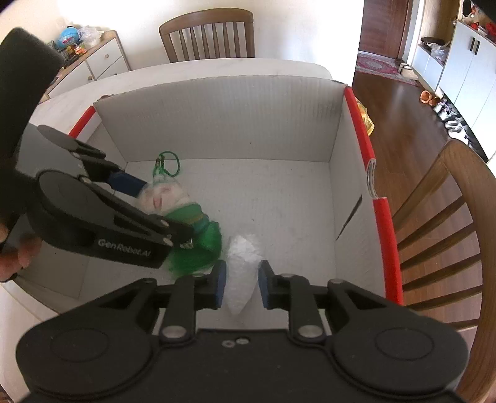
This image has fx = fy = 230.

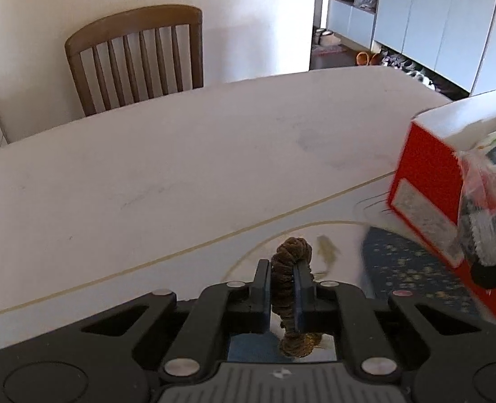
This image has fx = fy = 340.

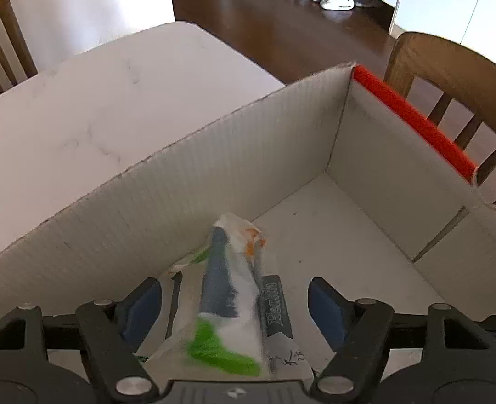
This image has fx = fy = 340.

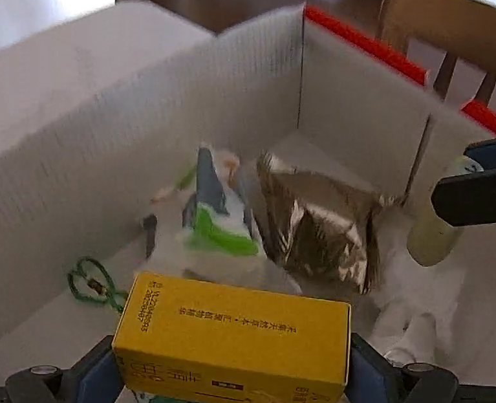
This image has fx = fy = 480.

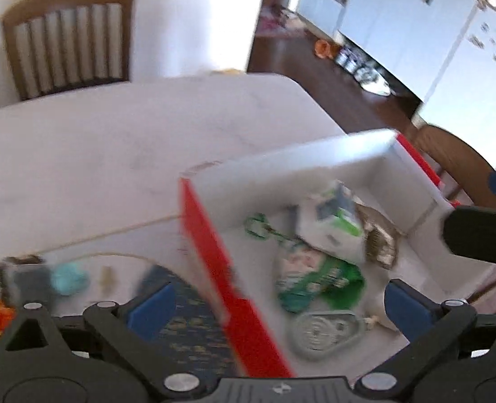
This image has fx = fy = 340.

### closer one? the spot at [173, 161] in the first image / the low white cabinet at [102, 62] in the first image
the spot at [173, 161] in the first image

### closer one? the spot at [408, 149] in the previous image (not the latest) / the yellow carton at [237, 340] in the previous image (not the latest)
the yellow carton at [237, 340] in the previous image (not the latest)

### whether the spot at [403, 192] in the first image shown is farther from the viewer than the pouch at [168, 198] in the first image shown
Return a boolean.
true

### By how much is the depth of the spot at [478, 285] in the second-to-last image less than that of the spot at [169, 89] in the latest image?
29.0 centimeters

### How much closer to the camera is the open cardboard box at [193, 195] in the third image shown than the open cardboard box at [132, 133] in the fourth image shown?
6.6 centimeters

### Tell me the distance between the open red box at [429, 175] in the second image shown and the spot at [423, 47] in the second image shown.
233.5 centimeters

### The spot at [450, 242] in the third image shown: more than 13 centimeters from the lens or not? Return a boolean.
true

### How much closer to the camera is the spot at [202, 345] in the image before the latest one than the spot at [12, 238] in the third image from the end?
11.9 centimeters

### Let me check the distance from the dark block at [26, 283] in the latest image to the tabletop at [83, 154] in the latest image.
20.2 centimeters

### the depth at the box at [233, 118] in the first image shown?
20.8 centimeters

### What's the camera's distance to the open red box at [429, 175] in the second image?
26.9 centimeters

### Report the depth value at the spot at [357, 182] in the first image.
14.3 centimeters

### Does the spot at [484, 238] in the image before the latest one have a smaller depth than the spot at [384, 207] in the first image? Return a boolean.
false

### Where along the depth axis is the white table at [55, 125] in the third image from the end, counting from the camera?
29.2 centimeters

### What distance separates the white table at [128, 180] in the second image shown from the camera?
39.1 centimeters

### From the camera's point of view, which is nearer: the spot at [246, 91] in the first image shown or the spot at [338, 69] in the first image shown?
the spot at [246, 91] in the first image shown

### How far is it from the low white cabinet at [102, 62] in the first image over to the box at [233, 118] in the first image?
106.5 centimeters

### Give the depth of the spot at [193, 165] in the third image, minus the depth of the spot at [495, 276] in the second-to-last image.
-9.5 centimeters

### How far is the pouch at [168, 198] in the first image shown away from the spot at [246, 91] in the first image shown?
11.3 centimeters

